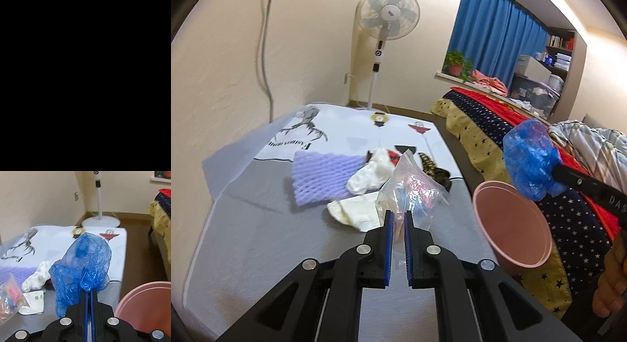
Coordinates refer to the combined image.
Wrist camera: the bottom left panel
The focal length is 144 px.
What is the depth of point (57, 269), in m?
0.144
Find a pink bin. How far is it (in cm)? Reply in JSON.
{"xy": [165, 315], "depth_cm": 36.4}
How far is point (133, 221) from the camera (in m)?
1.557
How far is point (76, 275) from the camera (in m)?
0.133
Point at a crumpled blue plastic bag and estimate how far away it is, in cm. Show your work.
Location: (82, 266)
Edges: (54, 288), (110, 249)
Size in pixels = √((110 − 54)² + (288 − 249)²) = 68 px
Real size ≈ 6.9 cm
Distance = focal length × real size ÷ size in pixels = 144 × 6.9 ÷ 68 = 14.6 cm
